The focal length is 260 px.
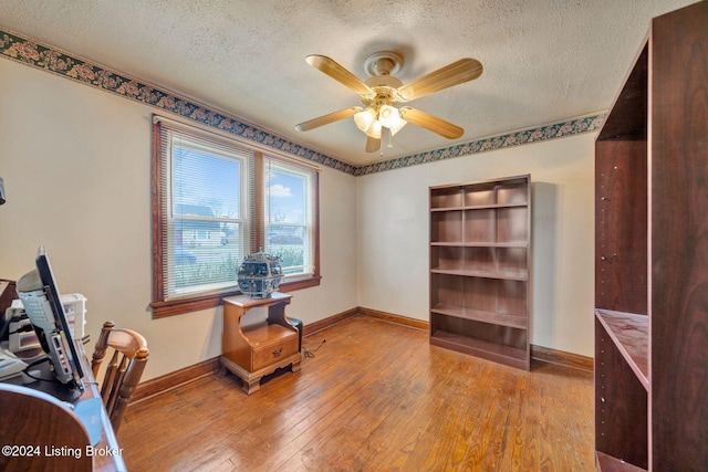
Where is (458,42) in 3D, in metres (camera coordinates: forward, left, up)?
(1.59, -0.64, 1.19)

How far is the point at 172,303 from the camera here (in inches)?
84.7

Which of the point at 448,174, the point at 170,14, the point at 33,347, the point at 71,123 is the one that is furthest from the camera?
the point at 448,174

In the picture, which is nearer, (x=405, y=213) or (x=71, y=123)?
(x=71, y=123)

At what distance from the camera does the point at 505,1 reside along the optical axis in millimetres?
1307

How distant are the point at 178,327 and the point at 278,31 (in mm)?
2339

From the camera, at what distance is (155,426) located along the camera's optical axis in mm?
1740

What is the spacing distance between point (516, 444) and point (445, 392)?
595 millimetres

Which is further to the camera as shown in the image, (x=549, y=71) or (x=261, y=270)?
(x=261, y=270)

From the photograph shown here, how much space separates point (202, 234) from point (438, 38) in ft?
7.83

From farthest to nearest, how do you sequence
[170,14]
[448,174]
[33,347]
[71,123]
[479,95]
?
1. [448,174]
2. [479,95]
3. [71,123]
4. [170,14]
5. [33,347]

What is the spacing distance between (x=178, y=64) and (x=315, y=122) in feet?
3.34

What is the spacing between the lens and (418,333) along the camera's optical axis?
3.43 meters

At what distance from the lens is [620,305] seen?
4.03 feet

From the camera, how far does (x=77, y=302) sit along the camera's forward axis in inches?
58.6

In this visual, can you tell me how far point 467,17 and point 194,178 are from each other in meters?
2.36

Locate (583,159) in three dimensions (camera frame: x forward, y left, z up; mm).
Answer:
(2531, -2241, 745)

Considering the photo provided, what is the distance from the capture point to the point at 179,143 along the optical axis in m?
2.22

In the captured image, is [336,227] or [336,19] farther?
[336,227]

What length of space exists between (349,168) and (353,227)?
0.93m

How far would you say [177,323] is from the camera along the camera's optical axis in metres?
2.20

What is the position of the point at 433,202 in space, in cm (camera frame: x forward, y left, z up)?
(329, -100, 42)

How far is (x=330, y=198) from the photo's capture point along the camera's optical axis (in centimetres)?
375
